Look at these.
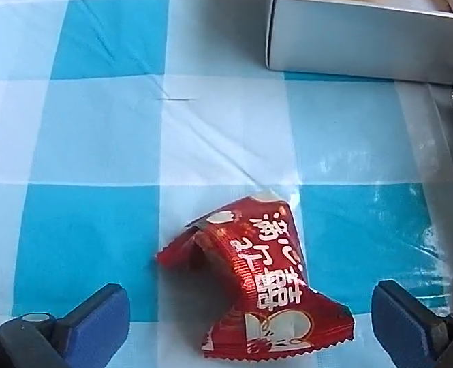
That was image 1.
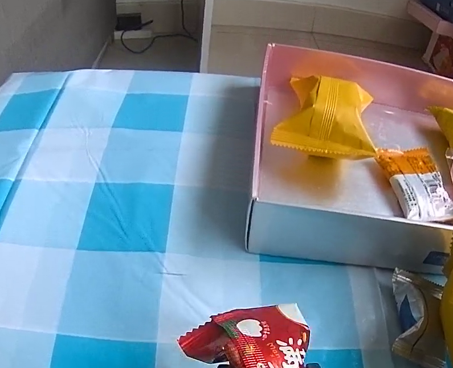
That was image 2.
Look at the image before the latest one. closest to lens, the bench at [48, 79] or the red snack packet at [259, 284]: red snack packet
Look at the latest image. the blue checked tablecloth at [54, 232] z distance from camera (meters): 0.249
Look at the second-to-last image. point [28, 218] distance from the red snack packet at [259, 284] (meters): 0.099
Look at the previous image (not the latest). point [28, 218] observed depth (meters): 0.190
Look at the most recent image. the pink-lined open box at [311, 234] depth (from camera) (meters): 0.233
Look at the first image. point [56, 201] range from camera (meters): 0.194
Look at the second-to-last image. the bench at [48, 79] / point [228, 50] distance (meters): 0.086
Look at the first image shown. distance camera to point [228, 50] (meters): 0.237
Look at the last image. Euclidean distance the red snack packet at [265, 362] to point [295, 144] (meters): 0.190
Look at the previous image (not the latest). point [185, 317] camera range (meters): 0.176
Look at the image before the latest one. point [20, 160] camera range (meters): 0.202
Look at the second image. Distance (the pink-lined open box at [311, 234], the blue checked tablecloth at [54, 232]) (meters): 0.155
